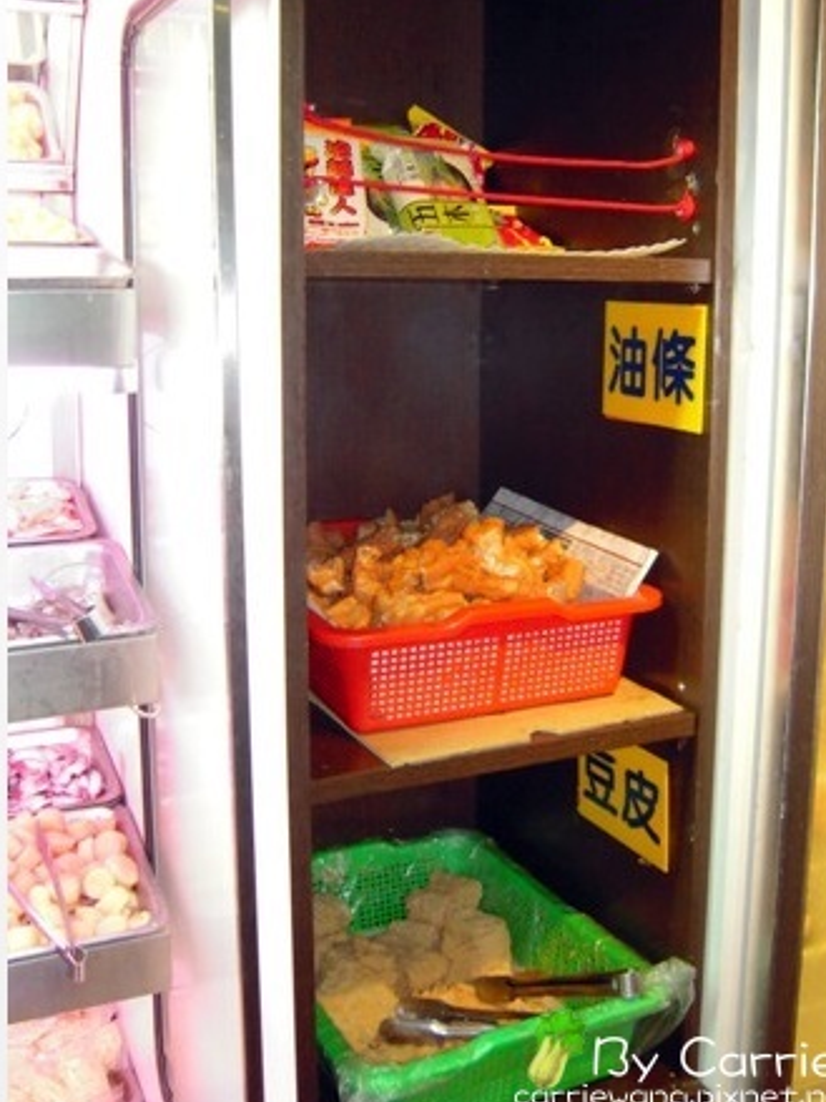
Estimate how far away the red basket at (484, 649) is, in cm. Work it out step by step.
Opposite edges: (308, 631), (660, 607)
Real size ≈ 36.6 cm
Size in the image = √((660 - 308)² + (631 - 607)²) = 353 px
Focal length ≈ 1110 px
Depth = focal length · real size / size in the image = 1110 · 36.6 / 353 = 115.1 cm
